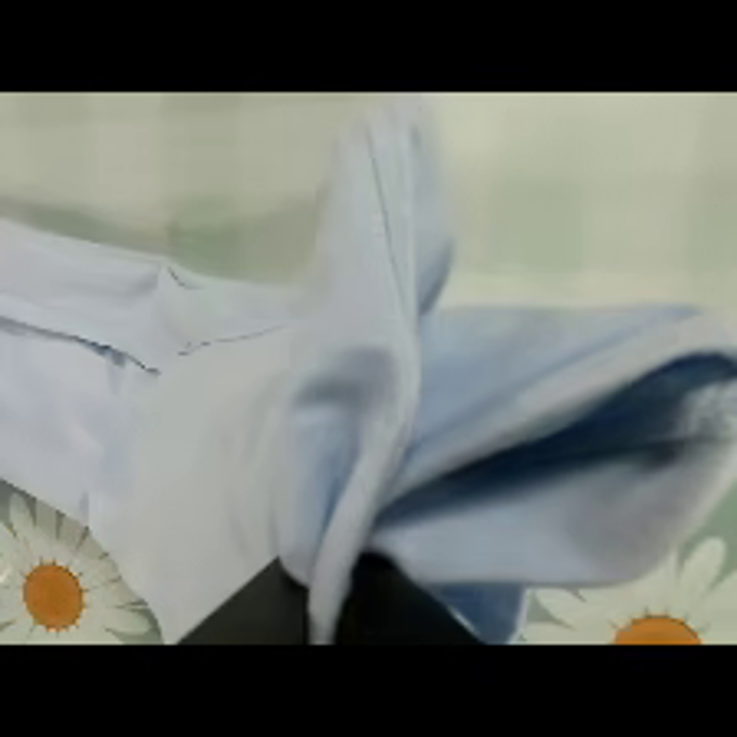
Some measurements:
camera depth of the spot at pixel [584, 133] - 32 centimeters
the spot at pixel [162, 278] depth from viewpoint - 37 centimeters
distance camera to the spot at pixel [70, 159] - 40 centimeters
the spot at pixel [587, 271] range from camera - 33 centimeters
